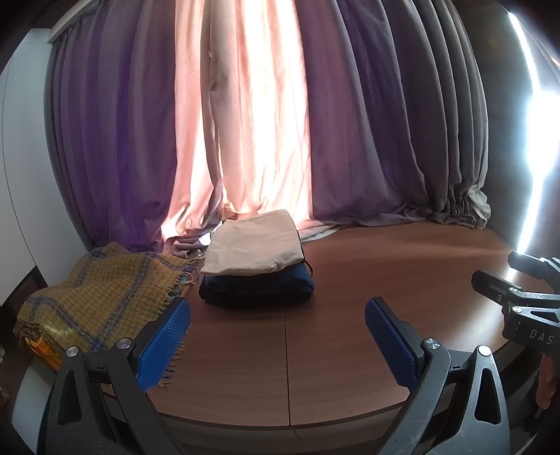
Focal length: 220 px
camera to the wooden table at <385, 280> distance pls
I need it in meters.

Approx. 0.510 m

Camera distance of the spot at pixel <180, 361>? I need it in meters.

Approx. 0.363 m

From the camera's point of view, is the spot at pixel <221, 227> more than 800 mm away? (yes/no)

No

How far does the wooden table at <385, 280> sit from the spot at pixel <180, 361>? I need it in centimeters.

Approx. 53.2 cm

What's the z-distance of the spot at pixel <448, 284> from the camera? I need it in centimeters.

Approx. 43.6 cm

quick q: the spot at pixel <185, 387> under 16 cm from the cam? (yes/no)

No

